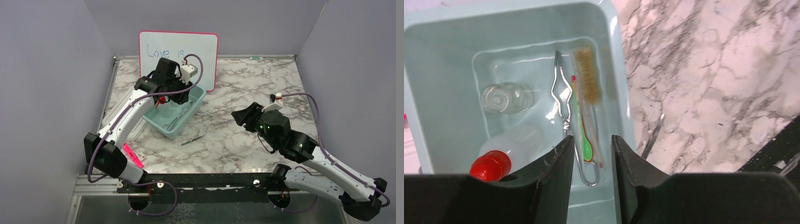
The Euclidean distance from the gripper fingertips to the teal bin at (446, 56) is 212 mm.
